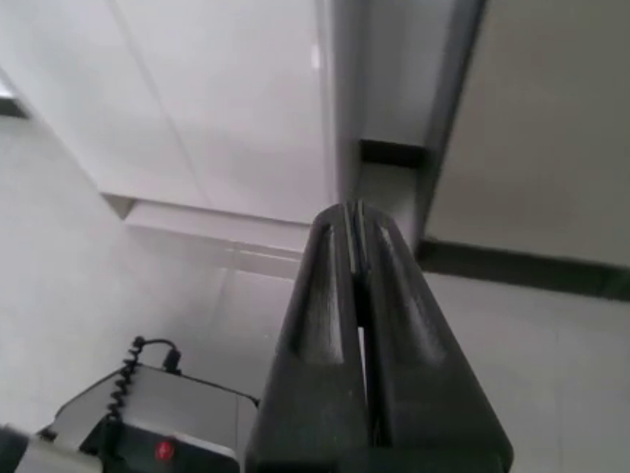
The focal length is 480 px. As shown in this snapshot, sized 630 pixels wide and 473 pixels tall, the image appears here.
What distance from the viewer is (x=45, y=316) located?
1.085 metres

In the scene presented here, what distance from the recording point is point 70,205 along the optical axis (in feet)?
3.785

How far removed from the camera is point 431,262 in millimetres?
1064

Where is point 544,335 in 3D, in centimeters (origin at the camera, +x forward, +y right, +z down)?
(100.1, 48.5, 20.9)

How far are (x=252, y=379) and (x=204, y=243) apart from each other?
0.325 m

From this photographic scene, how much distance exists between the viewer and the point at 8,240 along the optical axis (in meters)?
1.139

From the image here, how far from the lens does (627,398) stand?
3.117 feet

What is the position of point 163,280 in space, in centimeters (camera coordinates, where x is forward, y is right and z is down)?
(109.7, -34.7, 10.0)

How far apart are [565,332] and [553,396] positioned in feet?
0.444

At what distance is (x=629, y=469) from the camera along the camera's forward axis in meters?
0.934

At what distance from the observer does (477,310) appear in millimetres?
1023

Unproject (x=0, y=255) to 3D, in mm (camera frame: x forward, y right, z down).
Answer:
(1130, -743, 45)

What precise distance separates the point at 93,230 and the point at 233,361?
0.460 meters

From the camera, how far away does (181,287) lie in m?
1.089

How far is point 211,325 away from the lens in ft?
3.491

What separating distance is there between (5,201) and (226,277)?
1.920 ft

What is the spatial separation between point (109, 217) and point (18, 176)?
268mm

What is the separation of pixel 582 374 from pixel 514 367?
138mm
